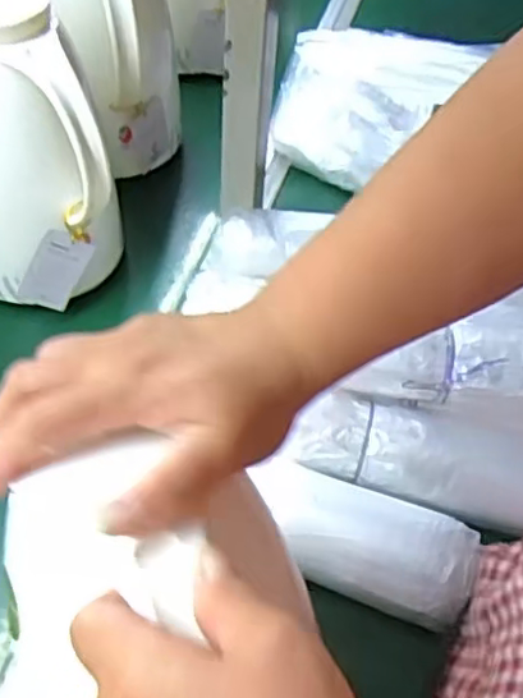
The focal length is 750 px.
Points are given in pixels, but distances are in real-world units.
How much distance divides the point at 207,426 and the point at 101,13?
21.41 inches

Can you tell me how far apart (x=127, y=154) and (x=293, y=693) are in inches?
27.19

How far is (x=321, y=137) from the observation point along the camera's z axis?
85.0 centimetres

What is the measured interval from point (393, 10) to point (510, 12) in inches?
8.80

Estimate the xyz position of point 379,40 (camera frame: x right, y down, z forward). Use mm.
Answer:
(152, -400, 1024)

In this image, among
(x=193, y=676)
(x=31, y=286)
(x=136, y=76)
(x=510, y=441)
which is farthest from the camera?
(x=136, y=76)

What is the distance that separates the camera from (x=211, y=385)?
286 mm

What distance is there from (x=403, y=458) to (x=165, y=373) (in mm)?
327

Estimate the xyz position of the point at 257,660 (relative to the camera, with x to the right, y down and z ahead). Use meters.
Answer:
(-0.001, 0.092, 0.213)

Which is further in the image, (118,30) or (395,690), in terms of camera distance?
(118,30)

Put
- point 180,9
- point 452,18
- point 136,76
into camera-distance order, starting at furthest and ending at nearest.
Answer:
point 452,18 > point 180,9 > point 136,76

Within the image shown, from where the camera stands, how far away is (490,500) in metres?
0.578

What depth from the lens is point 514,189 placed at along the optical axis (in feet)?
0.993

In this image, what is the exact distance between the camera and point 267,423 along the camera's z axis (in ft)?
0.967

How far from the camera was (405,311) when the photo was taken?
0.317m

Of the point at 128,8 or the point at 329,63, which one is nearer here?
the point at 128,8

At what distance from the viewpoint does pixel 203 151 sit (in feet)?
3.450

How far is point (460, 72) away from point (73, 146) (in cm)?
60.4

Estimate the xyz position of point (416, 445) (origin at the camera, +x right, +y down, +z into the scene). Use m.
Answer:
(0.118, 0.075, 0.574)

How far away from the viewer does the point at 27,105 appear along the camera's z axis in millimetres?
583

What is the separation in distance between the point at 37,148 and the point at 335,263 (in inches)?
15.09

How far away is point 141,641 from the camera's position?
226mm
